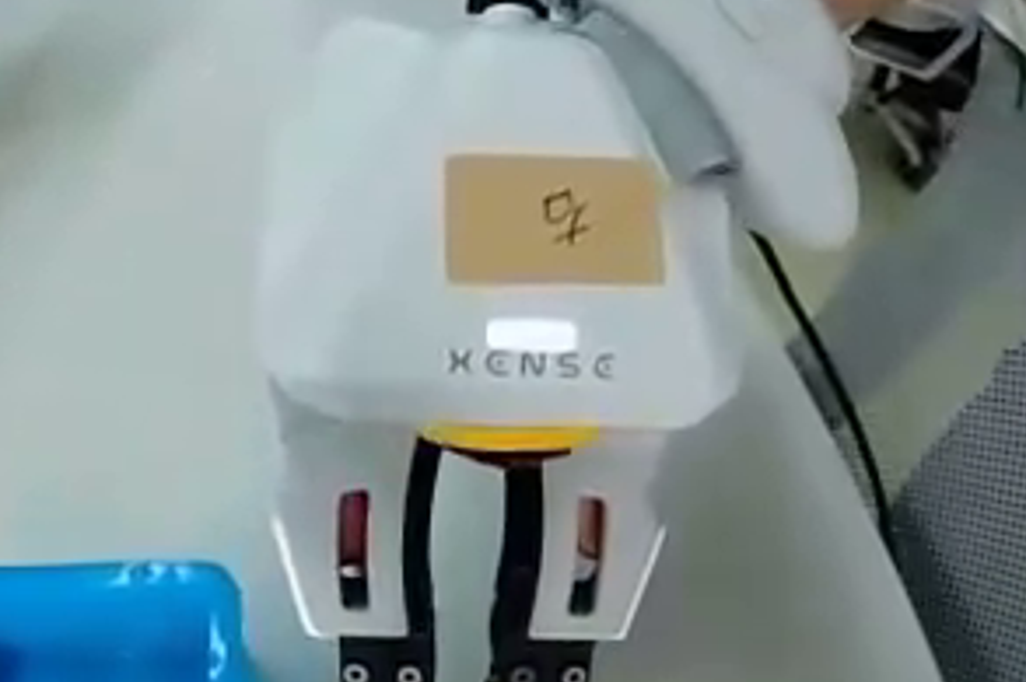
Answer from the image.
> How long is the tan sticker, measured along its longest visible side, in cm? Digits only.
2.4
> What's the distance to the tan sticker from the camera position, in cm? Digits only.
8.0
